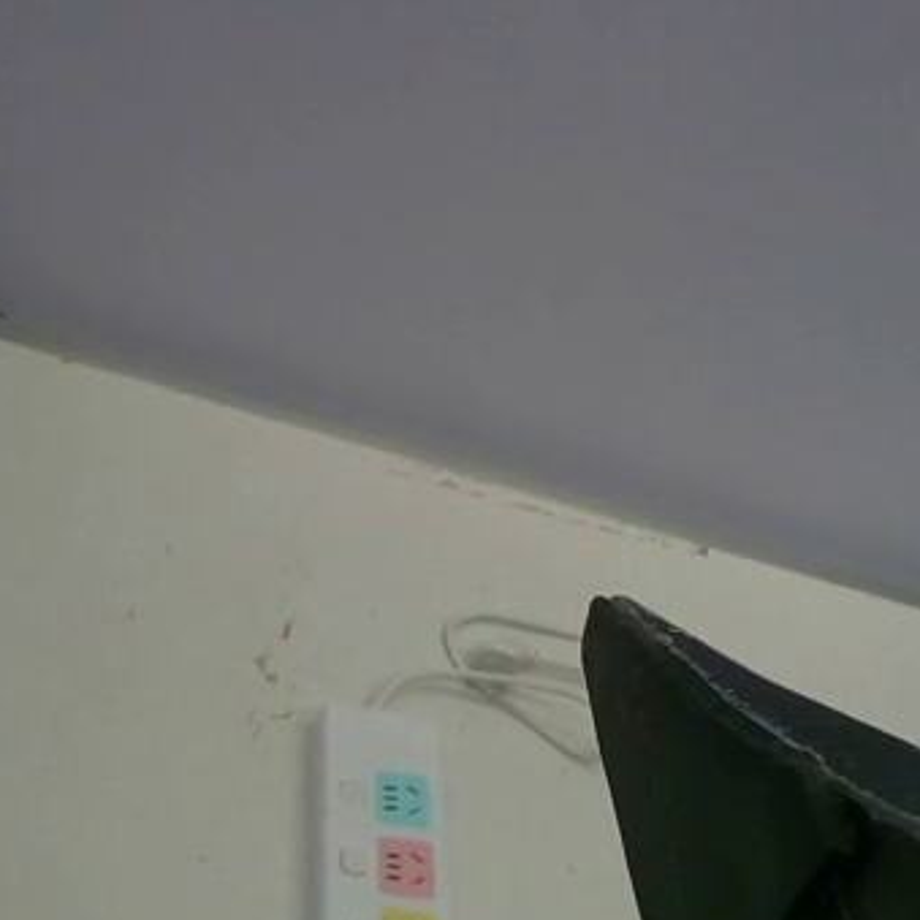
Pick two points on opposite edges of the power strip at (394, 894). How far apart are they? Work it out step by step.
True size: about 7.9 cm
Endpoints: (318, 894), (449, 894)
Apparent size = 449 - 318 = 131 px
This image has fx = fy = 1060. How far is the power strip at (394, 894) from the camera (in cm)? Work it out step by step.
Depth = focal length * true size / apparent size = 1060 * 7.9 / 131 = 63.9 cm
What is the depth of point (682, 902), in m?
0.110
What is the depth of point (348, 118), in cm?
73.0
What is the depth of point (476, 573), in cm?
82.0
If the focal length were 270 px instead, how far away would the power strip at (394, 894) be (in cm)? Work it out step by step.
Depth = focal length * true size / apparent size = 270 * 7.9 / 131 = 16.3 cm
